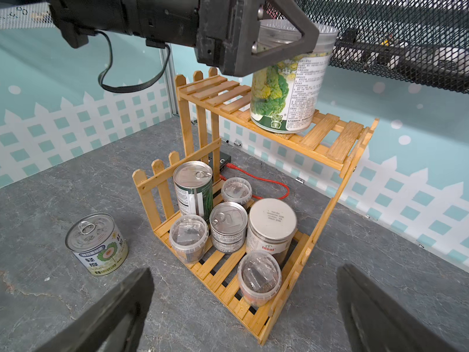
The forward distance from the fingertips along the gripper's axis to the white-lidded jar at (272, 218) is 21.7 cm.
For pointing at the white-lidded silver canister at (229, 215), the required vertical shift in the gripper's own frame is down.
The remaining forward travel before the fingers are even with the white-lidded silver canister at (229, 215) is 25.8 cm.
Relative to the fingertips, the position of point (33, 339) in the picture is lower.
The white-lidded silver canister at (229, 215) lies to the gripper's left.
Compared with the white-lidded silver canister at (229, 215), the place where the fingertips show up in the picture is lower.
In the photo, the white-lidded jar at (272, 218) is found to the right of the gripper.
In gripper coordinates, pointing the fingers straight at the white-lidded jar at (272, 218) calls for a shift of 4.8 cm to the right and 13.9 cm down.
